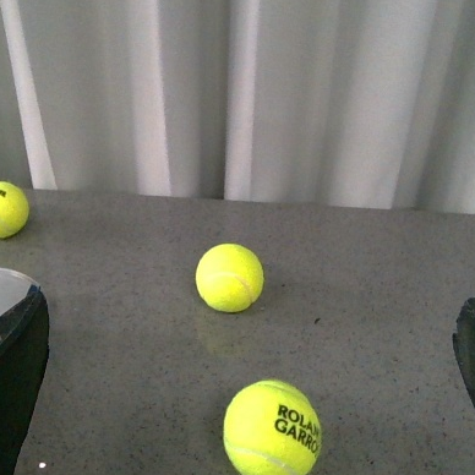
In the approach direction, what's the distance between the fingertips and the yellow ball near x=272, y=435?

Approximately 11.3cm.

Does the yellow ball near x=272, y=435 lie left or right of the jaws?

Right.

